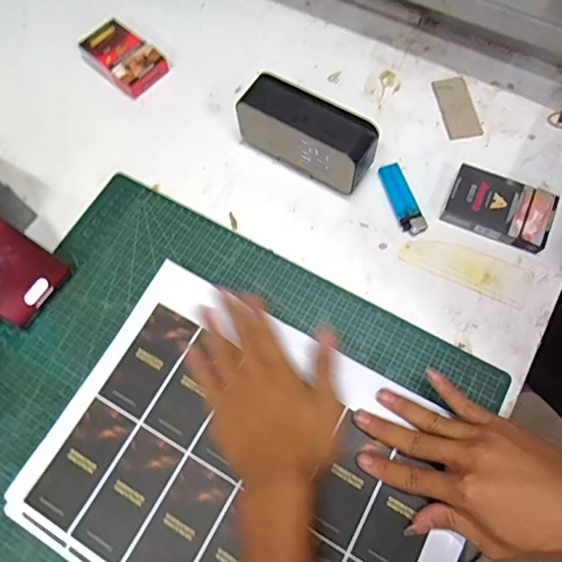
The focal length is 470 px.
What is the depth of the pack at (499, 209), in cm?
46.9
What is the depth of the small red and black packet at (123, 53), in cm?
55.7
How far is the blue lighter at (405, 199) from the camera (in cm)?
48.1
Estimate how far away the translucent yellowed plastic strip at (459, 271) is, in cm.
45.5
